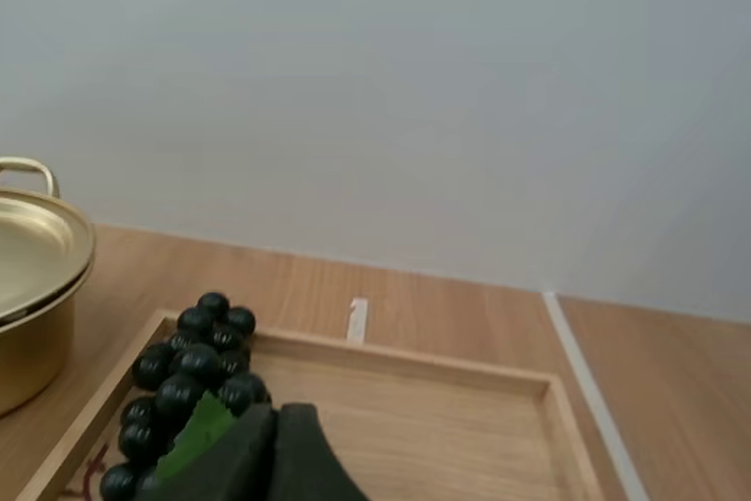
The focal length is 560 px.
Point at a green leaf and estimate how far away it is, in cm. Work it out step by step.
Pixel: (211, 420)
Edge pixels: (156, 472), (223, 405)
Size in the image = √((223 − 156)² + (472 − 405)²) = 95 px
Actual size ≈ 3.5 cm
Distance from the camera = focal length × actual size / size in the image = 560 × 3.5 / 95 = 20.6 cm
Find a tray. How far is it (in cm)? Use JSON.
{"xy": [468, 451], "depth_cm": 30.9}
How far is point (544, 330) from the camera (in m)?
0.44
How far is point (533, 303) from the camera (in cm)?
47.8
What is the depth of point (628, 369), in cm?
40.9
